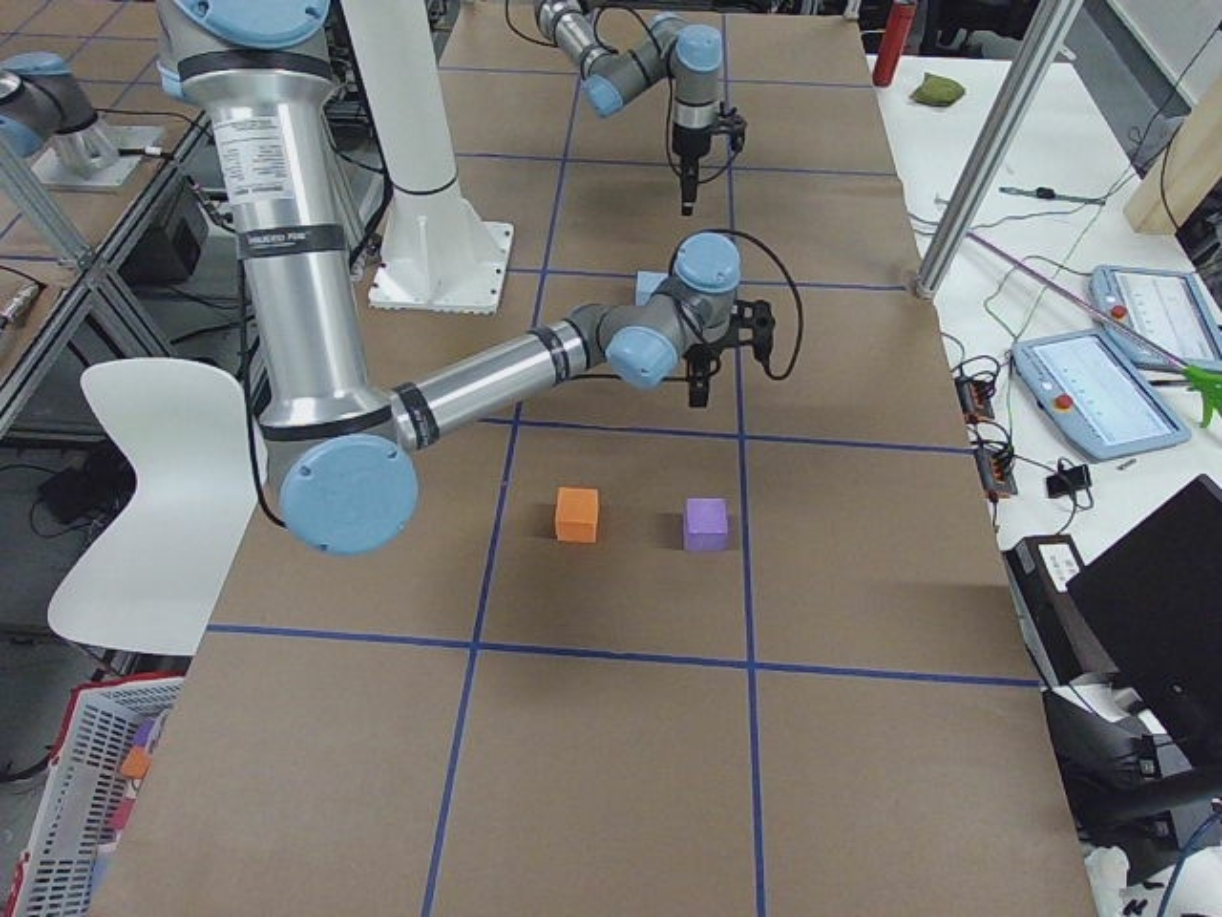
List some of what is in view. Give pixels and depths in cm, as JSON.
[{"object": "white plastic basket", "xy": [69, 837], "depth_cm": 149.0}, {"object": "red bottle", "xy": [894, 41], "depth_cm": 198.7}, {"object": "white pedestal column", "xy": [436, 249], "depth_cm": 136.4}, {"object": "aluminium frame post", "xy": [1045, 44], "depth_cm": 102.0}, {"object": "black laptop", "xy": [1154, 598], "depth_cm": 86.2}, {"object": "reacher grabber stick", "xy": [1207, 377], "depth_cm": 134.1}]
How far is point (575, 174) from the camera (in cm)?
167.9
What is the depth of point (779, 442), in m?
1.231
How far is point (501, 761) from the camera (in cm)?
93.1
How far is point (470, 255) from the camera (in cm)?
143.8
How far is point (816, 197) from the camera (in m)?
1.625
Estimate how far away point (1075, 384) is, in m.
1.412
